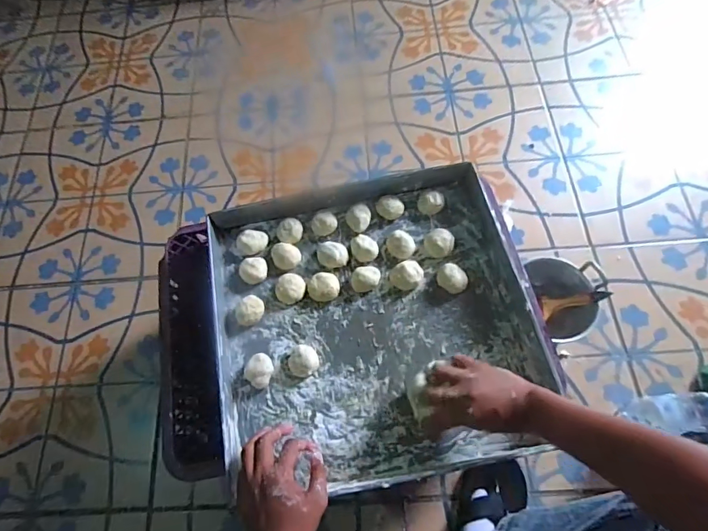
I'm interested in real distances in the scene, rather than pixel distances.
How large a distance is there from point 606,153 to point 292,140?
0.82m

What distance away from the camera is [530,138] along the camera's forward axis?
1139mm

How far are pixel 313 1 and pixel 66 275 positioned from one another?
110.6cm

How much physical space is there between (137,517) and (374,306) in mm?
660

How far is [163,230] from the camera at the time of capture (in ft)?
3.40

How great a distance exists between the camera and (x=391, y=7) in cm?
131.0

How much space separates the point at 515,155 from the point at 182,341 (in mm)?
920

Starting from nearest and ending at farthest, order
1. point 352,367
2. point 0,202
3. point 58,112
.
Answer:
1. point 352,367
2. point 0,202
3. point 58,112

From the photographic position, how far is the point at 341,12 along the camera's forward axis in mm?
1307

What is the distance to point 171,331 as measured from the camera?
0.68 m

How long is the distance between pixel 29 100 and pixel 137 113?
33.5 centimetres

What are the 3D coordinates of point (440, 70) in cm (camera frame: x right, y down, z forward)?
(24.6, -56.3, 122.3)

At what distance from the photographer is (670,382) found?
35.62 inches

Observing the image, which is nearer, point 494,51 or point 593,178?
point 593,178

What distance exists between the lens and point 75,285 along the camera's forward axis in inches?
38.57

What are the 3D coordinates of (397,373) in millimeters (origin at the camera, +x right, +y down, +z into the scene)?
(63, 161, 637)

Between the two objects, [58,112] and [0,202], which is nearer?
[0,202]

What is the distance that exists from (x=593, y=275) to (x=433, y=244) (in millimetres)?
383

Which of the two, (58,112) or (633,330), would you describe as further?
(58,112)

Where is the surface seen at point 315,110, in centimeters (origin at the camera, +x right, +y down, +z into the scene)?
(-11.3, -43.9, 118.0)

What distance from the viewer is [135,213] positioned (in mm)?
1047

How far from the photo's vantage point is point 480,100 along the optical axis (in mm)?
1189

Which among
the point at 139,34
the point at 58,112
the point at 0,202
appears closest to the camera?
the point at 0,202
